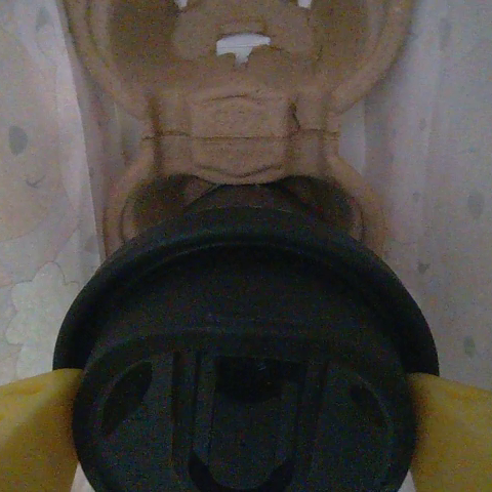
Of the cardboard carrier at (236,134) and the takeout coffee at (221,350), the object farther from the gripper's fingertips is the cardboard carrier.
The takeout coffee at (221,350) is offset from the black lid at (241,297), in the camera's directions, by 0.3 cm left, 0.8 cm down and 0.5 cm back.
